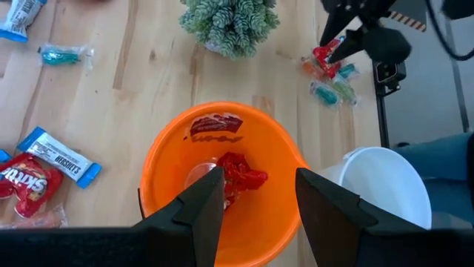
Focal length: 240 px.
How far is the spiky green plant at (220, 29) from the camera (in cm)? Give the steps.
Actual span ≈ 11.8 cm
Edges: (186, 29), (269, 29)
Span in pixels = 269 - 186 = 83 px
Depth = focal length × actual span / span in pixels = 240 × 11.8 / 83 = 34.1 cm
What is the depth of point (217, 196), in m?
0.083
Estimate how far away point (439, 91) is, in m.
1.863
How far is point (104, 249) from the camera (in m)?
0.036
